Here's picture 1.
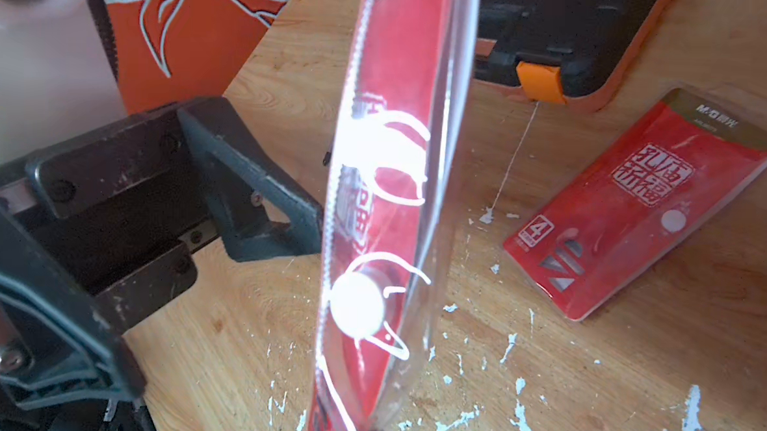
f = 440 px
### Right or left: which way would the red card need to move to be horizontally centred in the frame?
Left

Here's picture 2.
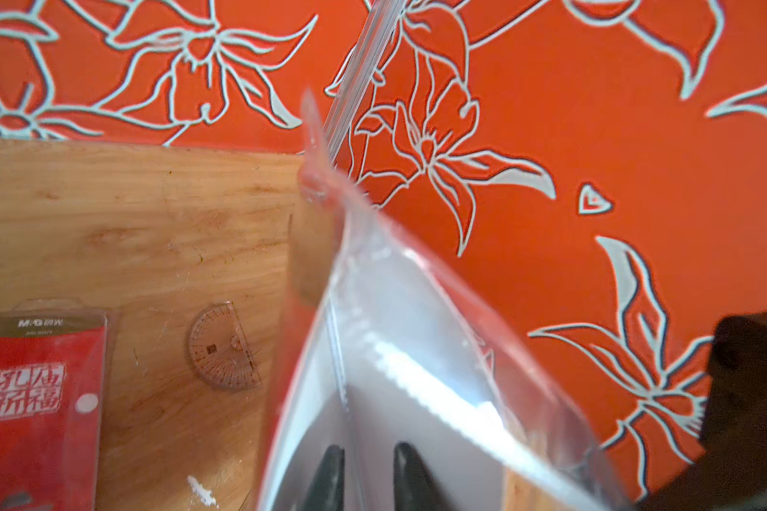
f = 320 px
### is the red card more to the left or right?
Left

